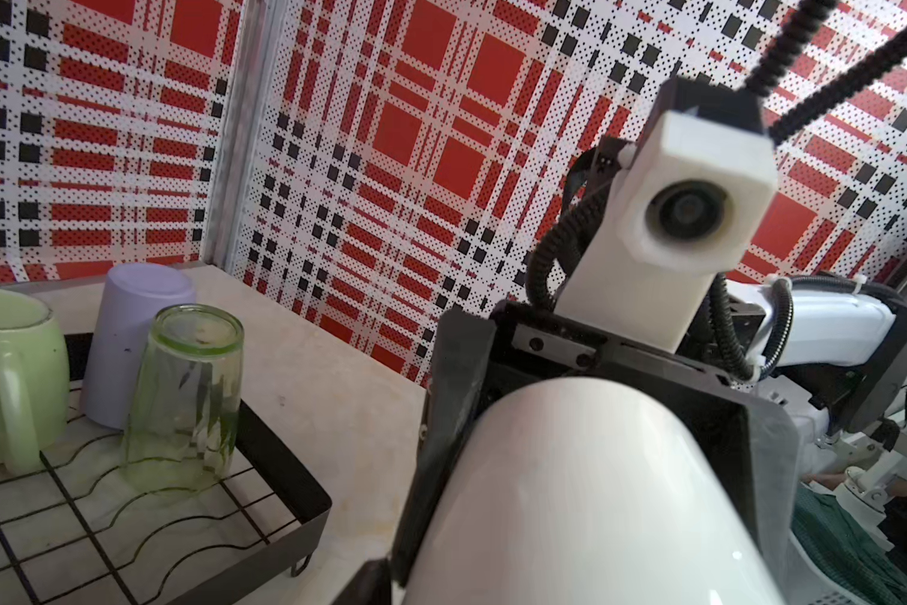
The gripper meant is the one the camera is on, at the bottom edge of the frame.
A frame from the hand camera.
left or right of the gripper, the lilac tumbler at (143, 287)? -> It's left for the lilac tumbler at (143, 287).
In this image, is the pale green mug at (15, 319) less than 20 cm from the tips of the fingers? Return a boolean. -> false
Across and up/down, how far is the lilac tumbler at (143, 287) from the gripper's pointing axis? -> In gripper coordinates, pointing the fingers straight at the lilac tumbler at (143, 287) calls for a shift of 0.304 m left and 0.024 m down.
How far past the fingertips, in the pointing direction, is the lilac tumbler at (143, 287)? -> Roughly 0.272 m.
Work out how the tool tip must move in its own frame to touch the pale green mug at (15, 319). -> Go 0.355 m left, 0.028 m down and 0.214 m forward.
